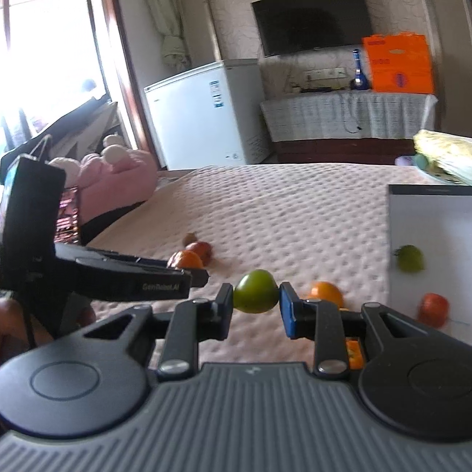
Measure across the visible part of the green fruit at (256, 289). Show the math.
Real size ≈ 2.4 cm
Edge pixels: (256, 269), (256, 313)
Apparent size = 313 − 269 = 44 px
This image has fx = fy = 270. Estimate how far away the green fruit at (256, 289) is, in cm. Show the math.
Depth = focal length × real size ÷ apparent size = 270 × 2.4 ÷ 44 = 14.7 cm
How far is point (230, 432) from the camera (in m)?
0.04
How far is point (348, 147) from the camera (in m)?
1.71
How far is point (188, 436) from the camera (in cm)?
3.6
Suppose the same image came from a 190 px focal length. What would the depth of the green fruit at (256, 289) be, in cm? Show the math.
Depth = focal length × real size ÷ apparent size = 190 × 2.4 ÷ 44 = 10.4 cm
